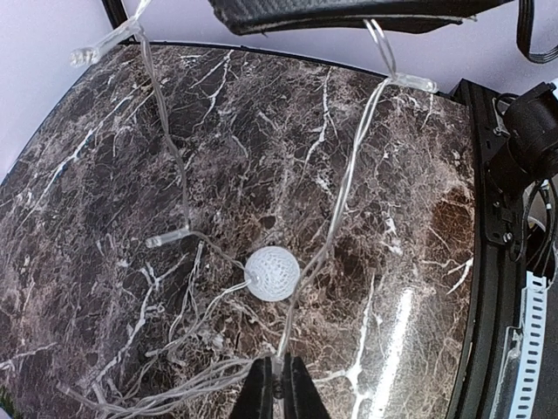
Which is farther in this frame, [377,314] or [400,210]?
[400,210]

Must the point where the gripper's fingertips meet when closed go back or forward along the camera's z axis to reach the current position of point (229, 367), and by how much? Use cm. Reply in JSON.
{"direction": "forward", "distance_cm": 16.2}

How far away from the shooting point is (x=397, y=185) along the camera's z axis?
1.093ft

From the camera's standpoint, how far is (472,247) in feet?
0.96

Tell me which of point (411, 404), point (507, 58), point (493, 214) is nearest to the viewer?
point (411, 404)

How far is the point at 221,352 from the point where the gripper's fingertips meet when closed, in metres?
0.19

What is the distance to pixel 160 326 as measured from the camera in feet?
0.89

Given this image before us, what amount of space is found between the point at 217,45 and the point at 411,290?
51.2 cm

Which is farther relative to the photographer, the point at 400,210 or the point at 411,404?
the point at 400,210

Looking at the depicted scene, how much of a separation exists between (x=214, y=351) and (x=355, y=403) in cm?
14.3

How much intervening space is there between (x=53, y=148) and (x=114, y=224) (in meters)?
0.21

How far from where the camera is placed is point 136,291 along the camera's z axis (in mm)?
289

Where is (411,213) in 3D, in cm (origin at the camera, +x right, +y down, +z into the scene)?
(15.9, 0.3, 31.6)

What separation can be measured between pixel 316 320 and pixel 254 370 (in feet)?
0.67

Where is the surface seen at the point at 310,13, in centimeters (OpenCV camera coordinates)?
(1.0, -5.0, 6.5)

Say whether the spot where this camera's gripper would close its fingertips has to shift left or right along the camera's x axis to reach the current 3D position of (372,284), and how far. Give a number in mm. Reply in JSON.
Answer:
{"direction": "right", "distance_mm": 99}

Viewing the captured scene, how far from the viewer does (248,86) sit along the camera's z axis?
16.46 inches

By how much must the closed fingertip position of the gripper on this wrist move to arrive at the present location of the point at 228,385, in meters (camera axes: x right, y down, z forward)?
(-0.042, 0.109, 0.154)

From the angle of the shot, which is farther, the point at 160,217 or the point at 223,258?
the point at 160,217

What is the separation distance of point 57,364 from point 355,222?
14.93 inches

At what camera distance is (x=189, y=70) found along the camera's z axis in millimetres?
447

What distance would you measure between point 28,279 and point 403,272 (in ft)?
1.50

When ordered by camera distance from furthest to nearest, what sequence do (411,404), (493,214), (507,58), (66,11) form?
1. (66,11)
2. (507,58)
3. (493,214)
4. (411,404)

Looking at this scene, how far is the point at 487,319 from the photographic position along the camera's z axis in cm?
25.3

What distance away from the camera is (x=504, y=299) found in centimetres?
26.0

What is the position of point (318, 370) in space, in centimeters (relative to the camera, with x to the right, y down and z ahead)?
(4.4, 14.9, 24.9)

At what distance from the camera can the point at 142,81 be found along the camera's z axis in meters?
0.44
